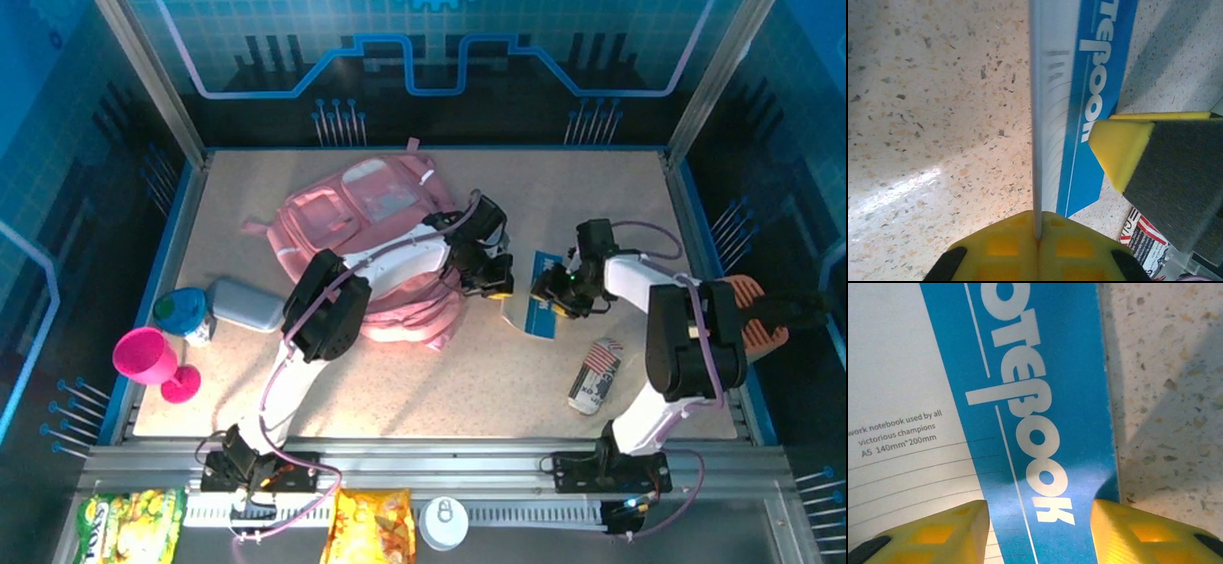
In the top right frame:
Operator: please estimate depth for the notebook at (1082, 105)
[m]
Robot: The notebook at (1082, 105) lies at roughly 0.145 m from the camera.
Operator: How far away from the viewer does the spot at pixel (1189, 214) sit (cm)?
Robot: From the viewpoint of this photo, the spot at pixel (1189, 214) is 9.0 cm away.
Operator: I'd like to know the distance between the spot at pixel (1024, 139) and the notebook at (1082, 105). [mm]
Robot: distance from the spot at pixel (1024, 139) to the notebook at (1082, 105) is roughly 45 mm
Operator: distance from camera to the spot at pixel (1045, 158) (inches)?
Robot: The distance between the lens and the spot at pixel (1045, 158) is 5.4 in.
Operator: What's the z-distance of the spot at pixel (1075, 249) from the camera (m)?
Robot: The estimated depth of the spot at pixel (1075, 249) from the camera is 0.065 m.
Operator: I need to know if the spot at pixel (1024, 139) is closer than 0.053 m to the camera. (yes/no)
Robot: no
